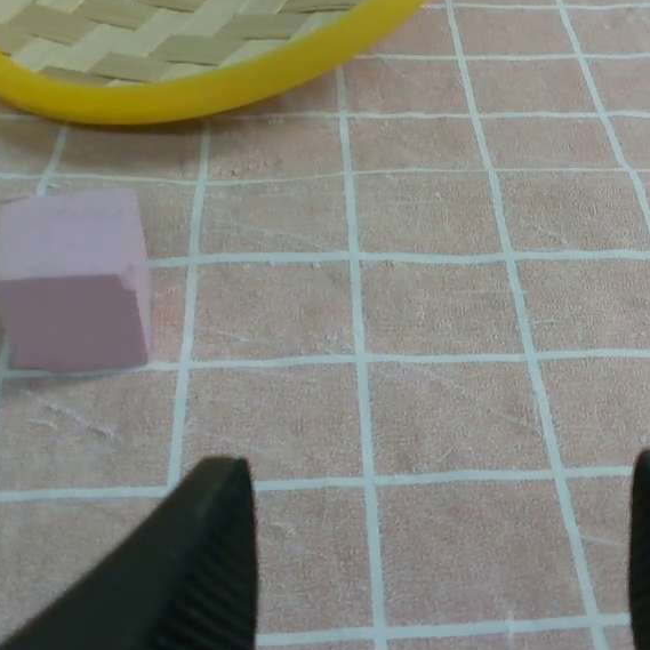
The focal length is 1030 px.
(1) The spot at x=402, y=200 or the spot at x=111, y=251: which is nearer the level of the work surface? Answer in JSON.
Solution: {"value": "spot at x=402, y=200"}
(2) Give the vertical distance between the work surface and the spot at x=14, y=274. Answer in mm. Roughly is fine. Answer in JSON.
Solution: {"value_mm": 34}
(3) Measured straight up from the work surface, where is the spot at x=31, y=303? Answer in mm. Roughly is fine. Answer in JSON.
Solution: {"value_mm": 26}
